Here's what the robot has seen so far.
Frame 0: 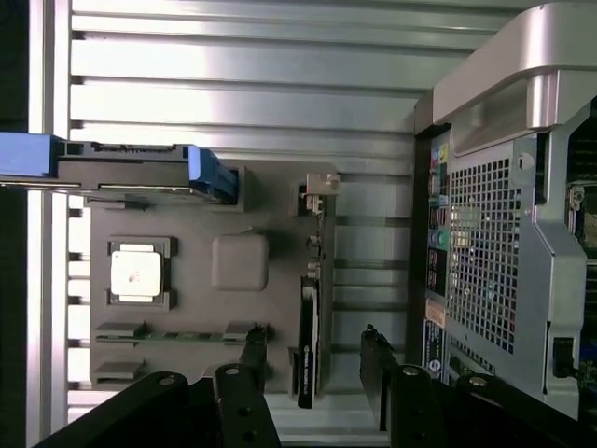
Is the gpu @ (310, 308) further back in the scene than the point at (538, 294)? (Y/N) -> Y
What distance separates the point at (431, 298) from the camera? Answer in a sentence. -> The camera's distance to the point at (431, 298) comes out to 31.4 cm.
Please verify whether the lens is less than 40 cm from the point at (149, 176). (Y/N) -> Y
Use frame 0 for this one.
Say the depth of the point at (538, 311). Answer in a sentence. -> Relative to the camera, the point at (538, 311) sits at a depth of 18.2 cm.
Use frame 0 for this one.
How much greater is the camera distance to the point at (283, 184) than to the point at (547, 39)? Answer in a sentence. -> Seen from the camera, the point at (283, 184) lies further off than the point at (547, 39) by about 15.8 cm.
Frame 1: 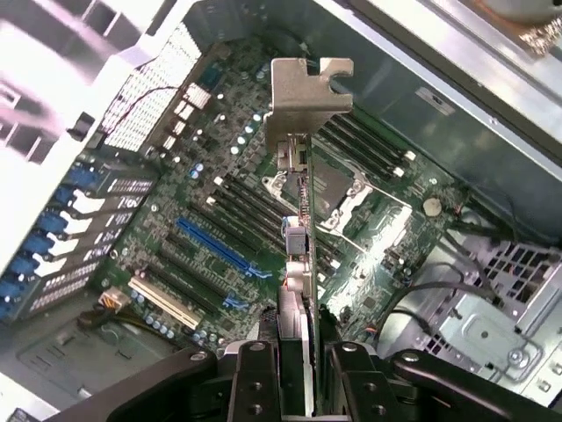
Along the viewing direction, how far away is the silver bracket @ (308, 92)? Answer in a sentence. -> The camera is separated from the silver bracket @ (308, 92) by 11.1 cm.
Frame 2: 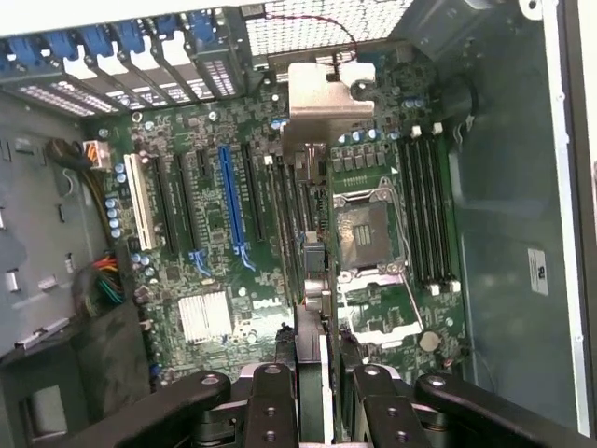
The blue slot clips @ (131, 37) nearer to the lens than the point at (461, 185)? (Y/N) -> Y
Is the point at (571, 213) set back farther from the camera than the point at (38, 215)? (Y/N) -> N
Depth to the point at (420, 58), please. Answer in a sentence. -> The z-distance from the camera to the point at (420, 58) is 33.5 cm.
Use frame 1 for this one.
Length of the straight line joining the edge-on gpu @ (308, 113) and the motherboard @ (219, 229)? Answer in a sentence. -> The vector from the edge-on gpu @ (308, 113) to the motherboard @ (219, 229) has a length of 26.5 cm.
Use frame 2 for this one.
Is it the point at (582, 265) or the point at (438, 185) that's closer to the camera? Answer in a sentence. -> Looking at the point at (582, 265) and the point at (438, 185), what sits nearer the lens is the point at (582, 265).
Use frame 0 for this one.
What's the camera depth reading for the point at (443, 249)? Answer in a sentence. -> Along the camera's viewing axis, the point at (443, 249) is 29.4 cm out.
